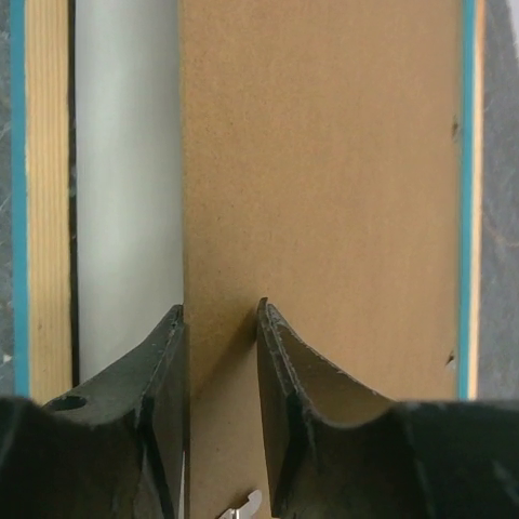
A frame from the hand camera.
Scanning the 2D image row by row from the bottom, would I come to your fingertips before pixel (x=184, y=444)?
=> No.
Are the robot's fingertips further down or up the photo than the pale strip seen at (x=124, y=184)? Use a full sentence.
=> In the photo, the robot's fingertips appear further down.
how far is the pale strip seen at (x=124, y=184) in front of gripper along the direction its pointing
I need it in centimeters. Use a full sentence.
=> In the gripper's forward direction, the gap from the tips to the pale strip seen at (x=124, y=184) measures 6.7 centimeters.
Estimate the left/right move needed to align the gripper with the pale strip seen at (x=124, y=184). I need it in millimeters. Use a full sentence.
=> In the left-right direction, the pale strip seen at (x=124, y=184) is displaced from the claw by 42 millimeters to the left.
